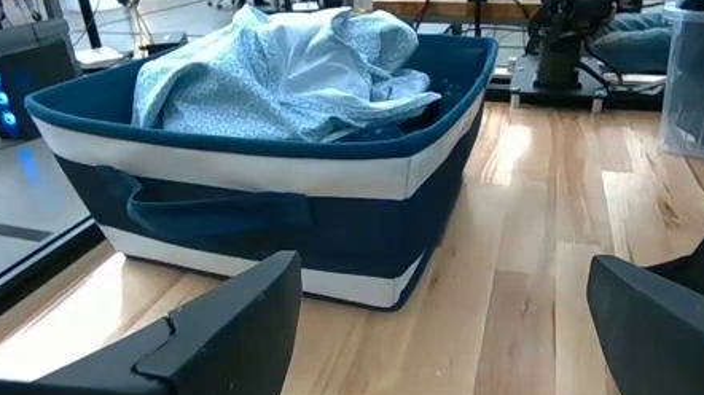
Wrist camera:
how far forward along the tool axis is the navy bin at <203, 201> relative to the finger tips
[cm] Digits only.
17.4
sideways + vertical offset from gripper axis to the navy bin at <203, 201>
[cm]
left: 12.2, down: 4.5
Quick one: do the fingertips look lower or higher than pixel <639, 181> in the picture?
lower
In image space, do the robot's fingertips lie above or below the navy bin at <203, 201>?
below
